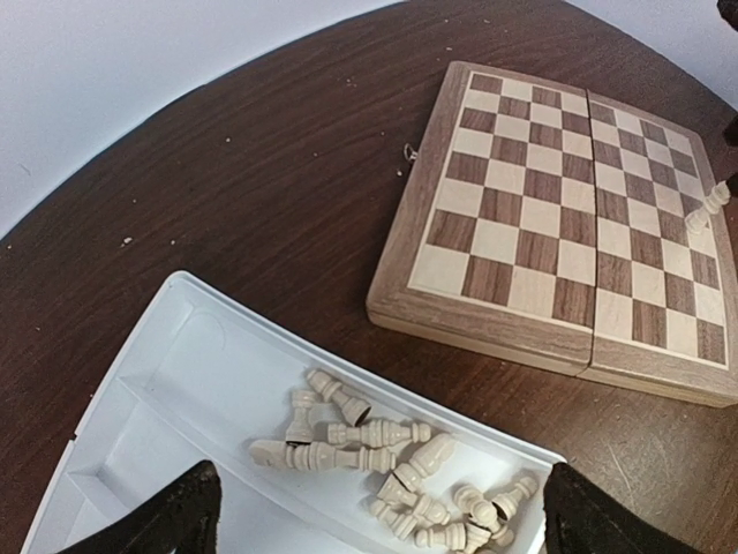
### Along the gripper's forward direction, how far do the fingertips have left to the cream-white pawn seen at x=354, y=409? Measure in millimetres. Number only.
103

### Lateral shift needed to align the end effector with the white tray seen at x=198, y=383? Measure in millimetres.
124 to the left

### how far up or down should you move the gripper, in its own frame, to line up on the board seen at x=542, y=251? Measure in millimetres.
9 up

### By how much should the gripper move forward to bring its tips level with the board seen at x=542, y=251? Measure in millimetres. Number only.
170

### Which side of the fingers is the cream-white pawn seen at x=354, y=409 on, and how far over? Measure in millimetres.
16 to the left

### Please report the left/right offset of the board seen at x=542, y=251 from the gripper. Measure in millimetres.
106 to the right

